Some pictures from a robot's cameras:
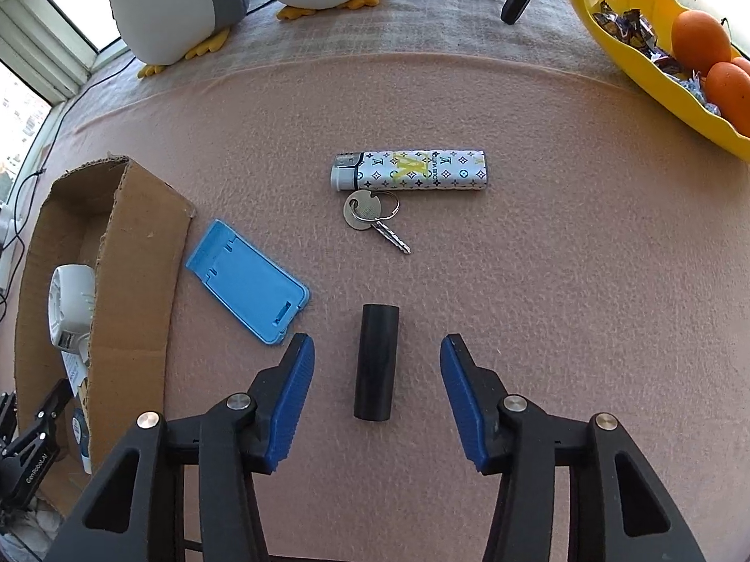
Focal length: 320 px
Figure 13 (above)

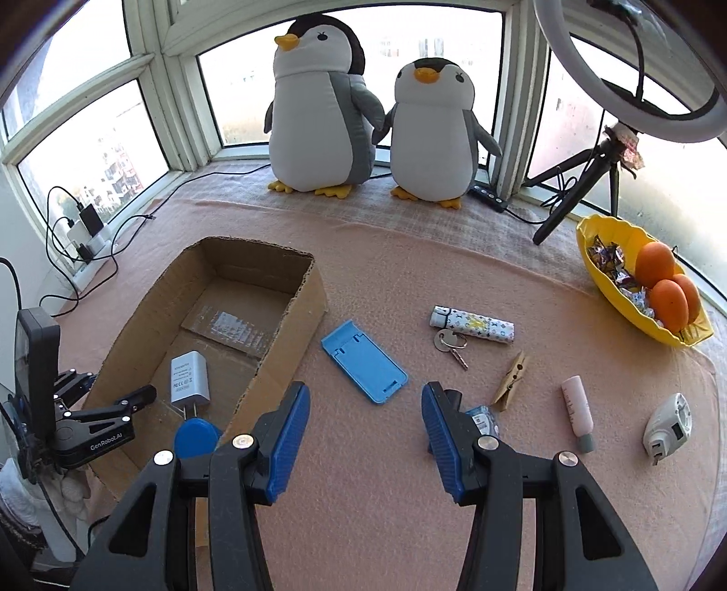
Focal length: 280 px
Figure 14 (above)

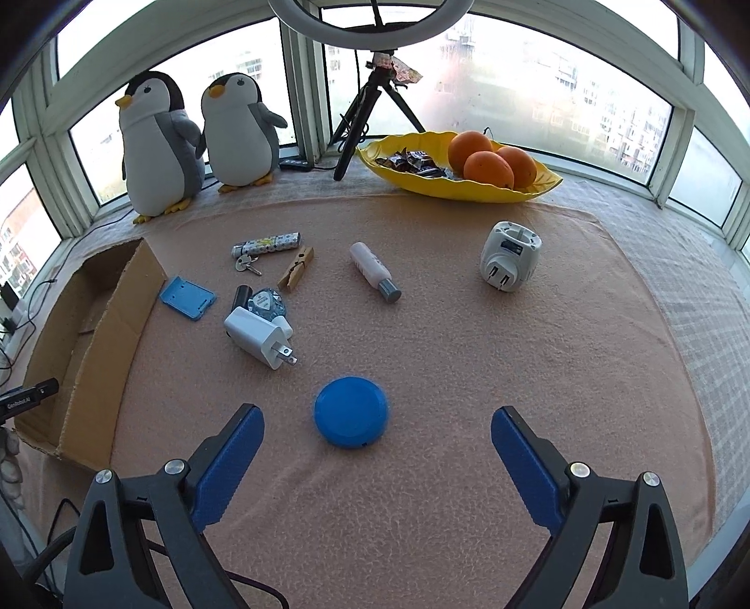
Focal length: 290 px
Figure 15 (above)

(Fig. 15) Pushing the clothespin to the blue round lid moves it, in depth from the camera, closer
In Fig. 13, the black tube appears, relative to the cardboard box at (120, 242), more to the right.
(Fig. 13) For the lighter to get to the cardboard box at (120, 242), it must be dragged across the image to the left.
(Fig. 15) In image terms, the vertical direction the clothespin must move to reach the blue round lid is down.
